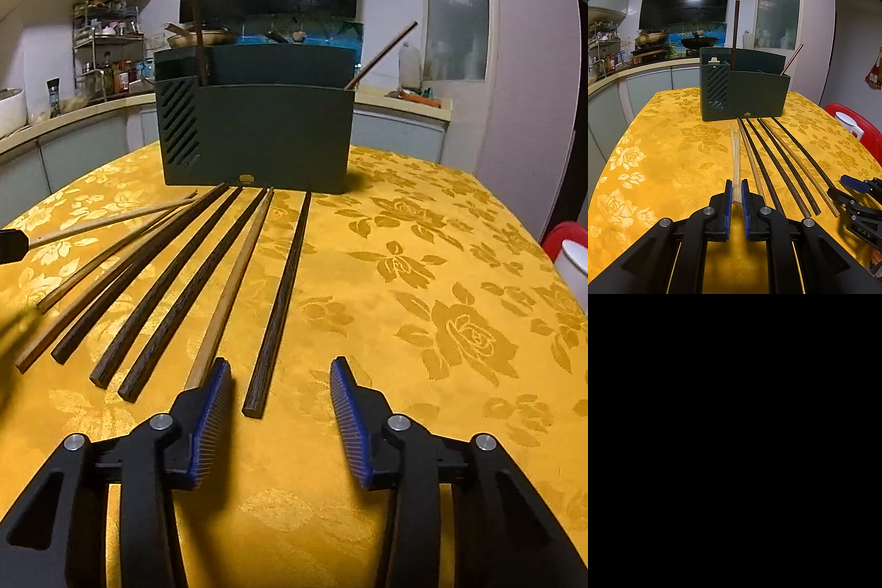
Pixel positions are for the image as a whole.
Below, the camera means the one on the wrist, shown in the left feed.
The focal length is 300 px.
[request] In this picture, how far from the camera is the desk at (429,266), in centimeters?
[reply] Roughly 21.0 centimeters
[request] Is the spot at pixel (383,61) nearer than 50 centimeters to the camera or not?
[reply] No
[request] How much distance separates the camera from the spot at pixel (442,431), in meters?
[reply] Roughly 0.111 meters
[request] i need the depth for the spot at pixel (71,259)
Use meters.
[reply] Roughly 0.192 meters
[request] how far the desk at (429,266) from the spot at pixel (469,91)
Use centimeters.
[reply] Roughly 79.4 centimeters
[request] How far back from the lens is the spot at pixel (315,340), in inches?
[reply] Roughly 5.9 inches
